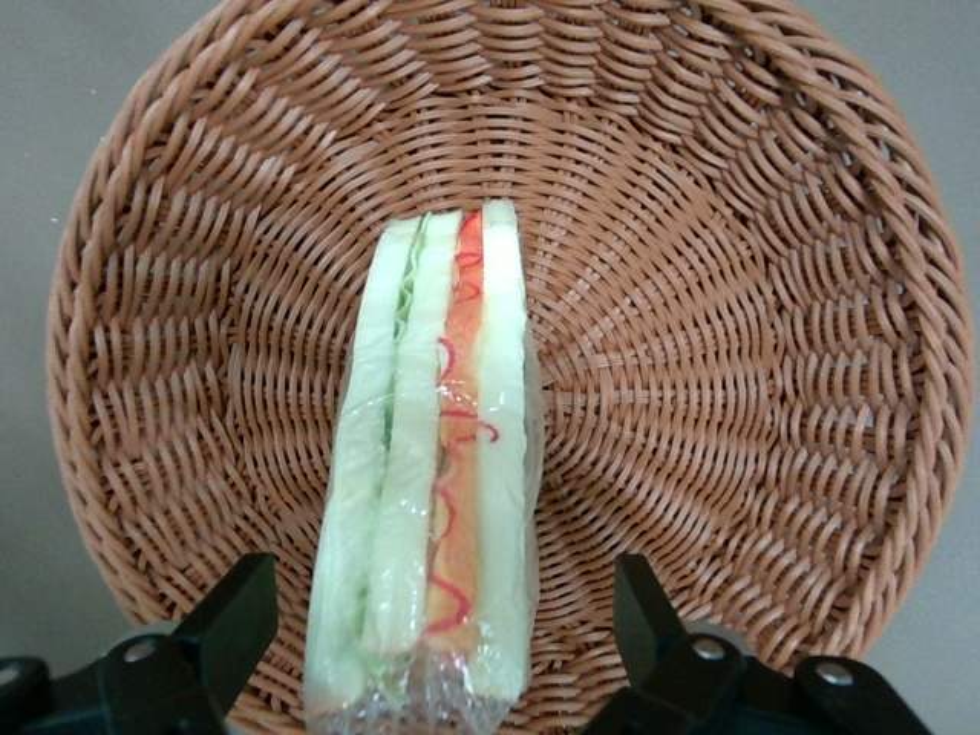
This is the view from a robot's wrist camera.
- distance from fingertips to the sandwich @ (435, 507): 32 mm
